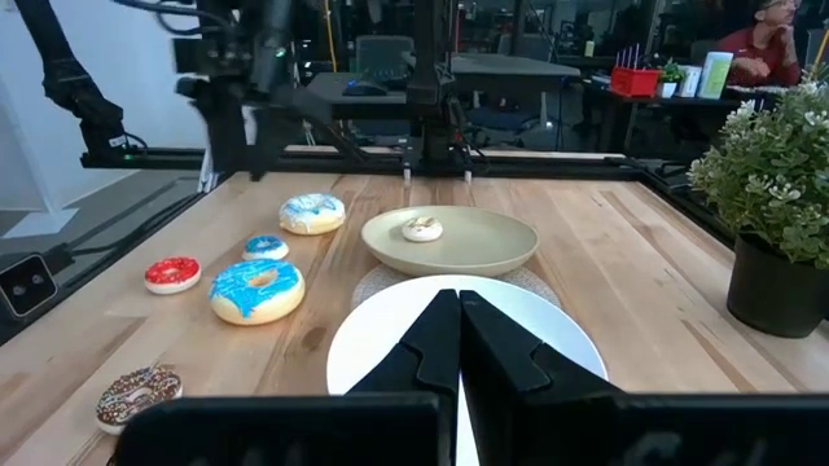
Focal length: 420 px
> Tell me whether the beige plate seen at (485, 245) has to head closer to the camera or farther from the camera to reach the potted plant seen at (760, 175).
closer
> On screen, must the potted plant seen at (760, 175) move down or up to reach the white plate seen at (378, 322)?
down
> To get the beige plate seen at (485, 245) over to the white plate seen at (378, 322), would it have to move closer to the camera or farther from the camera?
closer
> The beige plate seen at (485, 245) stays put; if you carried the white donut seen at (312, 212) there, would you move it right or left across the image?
right
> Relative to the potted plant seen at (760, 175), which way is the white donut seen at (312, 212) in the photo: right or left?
left
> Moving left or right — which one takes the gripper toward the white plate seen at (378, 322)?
left
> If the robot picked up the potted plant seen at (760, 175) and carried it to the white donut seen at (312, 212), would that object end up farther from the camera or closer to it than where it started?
farther
